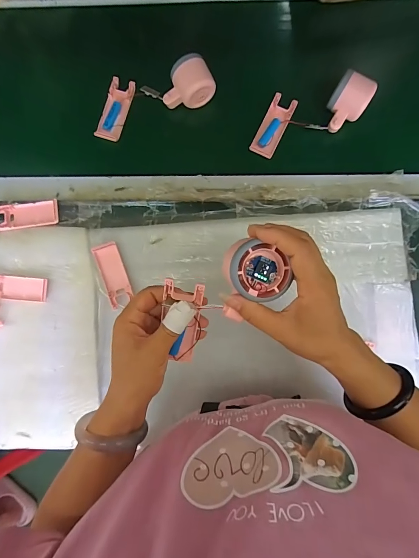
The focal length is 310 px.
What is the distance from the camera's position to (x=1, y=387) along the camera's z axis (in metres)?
0.51

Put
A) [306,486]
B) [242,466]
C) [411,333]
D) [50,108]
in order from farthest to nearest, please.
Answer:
[50,108] > [411,333] > [242,466] > [306,486]

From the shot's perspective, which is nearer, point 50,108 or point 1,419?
point 1,419

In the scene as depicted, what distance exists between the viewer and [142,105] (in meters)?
0.52

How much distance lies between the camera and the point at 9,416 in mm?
502

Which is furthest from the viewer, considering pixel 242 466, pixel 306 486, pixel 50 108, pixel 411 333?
pixel 50 108

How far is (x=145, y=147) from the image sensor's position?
54.1cm

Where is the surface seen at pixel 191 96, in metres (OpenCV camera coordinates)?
(-0.028, -0.286, 0.490)

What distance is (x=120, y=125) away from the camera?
0.53 m

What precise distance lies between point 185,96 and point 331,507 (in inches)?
21.04

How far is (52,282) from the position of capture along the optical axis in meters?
0.51

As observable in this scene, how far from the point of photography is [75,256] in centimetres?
50.9

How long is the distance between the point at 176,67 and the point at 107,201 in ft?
0.77

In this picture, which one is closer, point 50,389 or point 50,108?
point 50,389

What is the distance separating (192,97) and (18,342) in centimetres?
48.0

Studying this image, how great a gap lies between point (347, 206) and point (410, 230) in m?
0.10

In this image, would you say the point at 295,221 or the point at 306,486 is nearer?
the point at 306,486

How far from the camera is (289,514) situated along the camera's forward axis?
20.9 centimetres

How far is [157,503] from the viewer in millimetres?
233

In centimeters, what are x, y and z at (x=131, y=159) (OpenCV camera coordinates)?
(-13.4, -20.7, 54.3)

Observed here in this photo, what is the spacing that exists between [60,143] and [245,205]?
0.61 m

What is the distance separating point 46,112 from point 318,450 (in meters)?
0.89

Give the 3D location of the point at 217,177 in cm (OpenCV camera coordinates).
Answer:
(1.4, -16.8, 51.7)
